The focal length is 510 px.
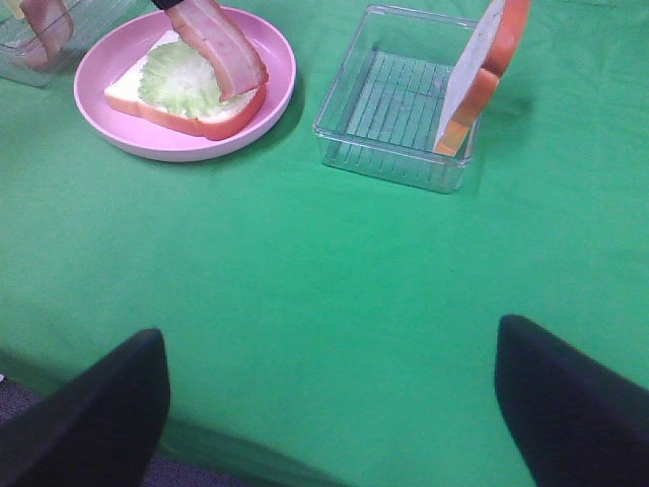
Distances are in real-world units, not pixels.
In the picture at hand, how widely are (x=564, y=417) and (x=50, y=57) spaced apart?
1.836ft

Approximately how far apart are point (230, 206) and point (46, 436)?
0.353m

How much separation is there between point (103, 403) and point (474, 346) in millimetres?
305

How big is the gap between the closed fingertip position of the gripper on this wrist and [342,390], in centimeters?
22.9

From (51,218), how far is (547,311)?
39.0cm

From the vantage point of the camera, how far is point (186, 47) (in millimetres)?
488

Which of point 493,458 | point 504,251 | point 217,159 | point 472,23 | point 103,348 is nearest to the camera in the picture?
point 493,458

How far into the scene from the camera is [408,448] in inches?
12.42

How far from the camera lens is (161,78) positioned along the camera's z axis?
467 millimetres

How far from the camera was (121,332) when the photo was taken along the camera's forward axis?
1.174 ft

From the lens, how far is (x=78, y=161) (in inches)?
17.63

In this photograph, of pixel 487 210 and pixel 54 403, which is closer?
pixel 54 403

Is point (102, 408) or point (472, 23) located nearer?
point (102, 408)

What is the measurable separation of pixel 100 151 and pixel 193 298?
0.583ft

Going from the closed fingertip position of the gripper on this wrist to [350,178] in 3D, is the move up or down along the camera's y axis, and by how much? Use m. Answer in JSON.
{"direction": "up", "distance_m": 0.073}

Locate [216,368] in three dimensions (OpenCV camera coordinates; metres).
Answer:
(-0.073, 0.097, 0.344)

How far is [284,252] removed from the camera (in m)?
0.397

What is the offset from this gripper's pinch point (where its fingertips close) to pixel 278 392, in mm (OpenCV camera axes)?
(-31, 78, 215)

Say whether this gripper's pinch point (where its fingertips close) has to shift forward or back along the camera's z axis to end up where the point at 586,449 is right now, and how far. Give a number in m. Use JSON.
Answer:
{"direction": "back", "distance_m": 0.036}

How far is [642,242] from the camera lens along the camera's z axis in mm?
407

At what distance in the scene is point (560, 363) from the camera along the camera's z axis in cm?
9.3

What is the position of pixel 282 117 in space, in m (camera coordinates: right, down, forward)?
(-0.040, -0.104, 0.485)

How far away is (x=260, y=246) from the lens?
0.401 metres

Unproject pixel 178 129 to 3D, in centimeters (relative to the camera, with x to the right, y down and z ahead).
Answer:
(-13.2, -8.7, 46.2)

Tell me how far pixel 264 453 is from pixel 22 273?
22.5cm

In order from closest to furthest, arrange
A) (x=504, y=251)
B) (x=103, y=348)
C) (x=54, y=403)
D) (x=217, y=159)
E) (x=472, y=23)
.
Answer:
1. (x=54, y=403)
2. (x=103, y=348)
3. (x=504, y=251)
4. (x=217, y=159)
5. (x=472, y=23)

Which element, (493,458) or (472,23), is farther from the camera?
(472,23)
